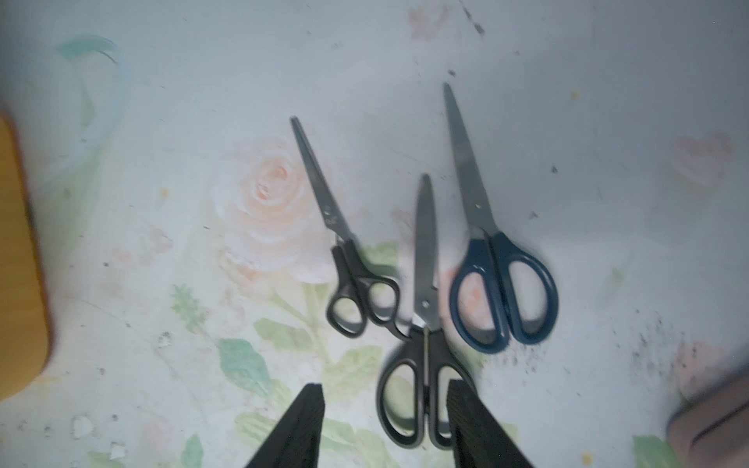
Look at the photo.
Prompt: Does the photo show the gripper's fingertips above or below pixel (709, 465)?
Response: above

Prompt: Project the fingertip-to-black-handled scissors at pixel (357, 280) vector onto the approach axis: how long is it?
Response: 3.6 in

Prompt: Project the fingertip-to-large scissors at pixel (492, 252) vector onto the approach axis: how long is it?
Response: 3.6 in

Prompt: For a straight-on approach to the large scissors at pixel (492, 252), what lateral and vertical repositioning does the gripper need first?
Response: right: 3.0 in, then up: 0.1 in

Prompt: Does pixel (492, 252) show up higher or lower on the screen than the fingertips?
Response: higher

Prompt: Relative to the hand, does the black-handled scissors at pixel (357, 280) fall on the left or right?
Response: left

